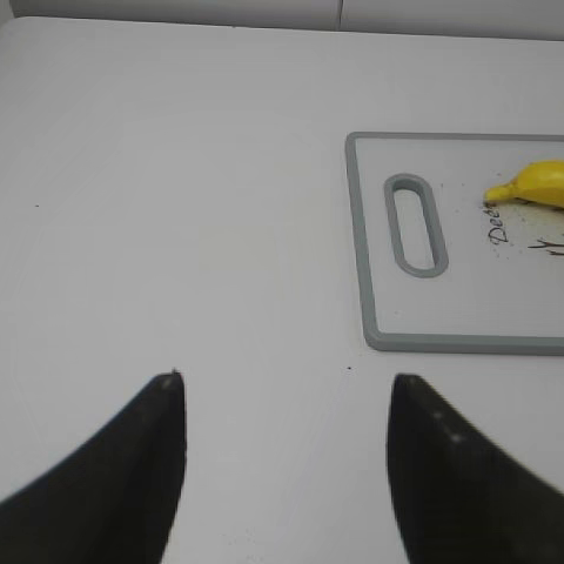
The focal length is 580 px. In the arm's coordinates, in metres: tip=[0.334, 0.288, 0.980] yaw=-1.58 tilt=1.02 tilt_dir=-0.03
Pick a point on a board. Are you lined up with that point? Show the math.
Board: at (362, 270)
Spot straight below the gripper: below the picture
Error right in the picture ≈ 0.068 m
Error up in the picture ≈ 0.211 m
Picture right, in the arm's axes = (cos(yaw), sin(yaw)) = (cos(-1.58), sin(-1.58)) = (-0.009, -1.000)
Picture up, in the arm's axes = (-sin(yaw), cos(yaw)) = (1.000, -0.009)
Move = error right × picture right + error up × picture up = 0.068 × (-0.009, -1.000) + 0.211 × (1.000, -0.009) = (0.210, -0.070) m
New position = tip + move = (0.334, 0.288) + (0.210, -0.070) = (0.544, 0.218) m
Distance to move = √(0.210² + (-0.070)²) = 0.221 m
Lined up (within 0.02 m)? 0.221 ≥ 0.02, so no
